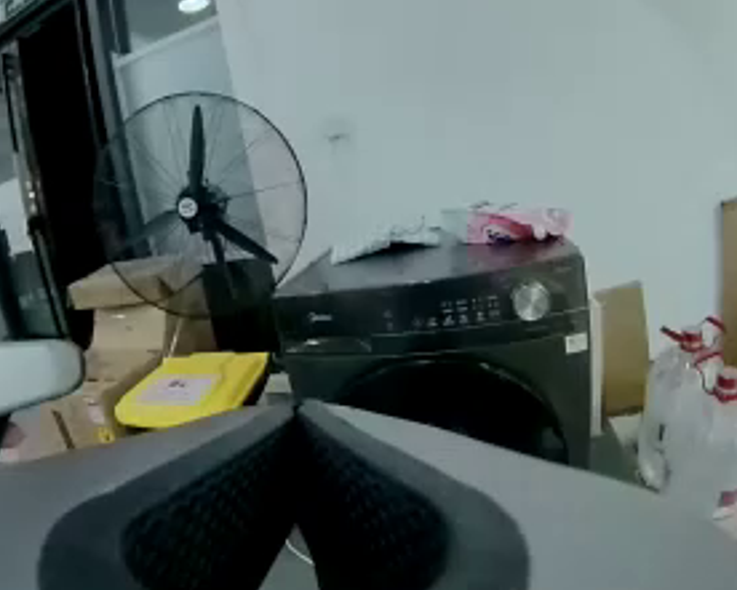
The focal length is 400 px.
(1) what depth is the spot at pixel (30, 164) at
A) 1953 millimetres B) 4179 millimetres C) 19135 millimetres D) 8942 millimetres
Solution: A
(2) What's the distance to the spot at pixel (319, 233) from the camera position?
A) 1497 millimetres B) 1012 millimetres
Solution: A
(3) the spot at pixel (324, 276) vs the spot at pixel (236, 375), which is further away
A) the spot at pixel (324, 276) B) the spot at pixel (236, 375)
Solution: B
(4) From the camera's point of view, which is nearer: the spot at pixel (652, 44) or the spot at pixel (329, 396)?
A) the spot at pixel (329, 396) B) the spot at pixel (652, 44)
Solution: A
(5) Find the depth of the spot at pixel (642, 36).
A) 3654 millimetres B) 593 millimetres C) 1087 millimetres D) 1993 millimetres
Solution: C
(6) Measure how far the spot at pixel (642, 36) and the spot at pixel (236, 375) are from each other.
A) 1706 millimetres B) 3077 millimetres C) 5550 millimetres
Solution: A
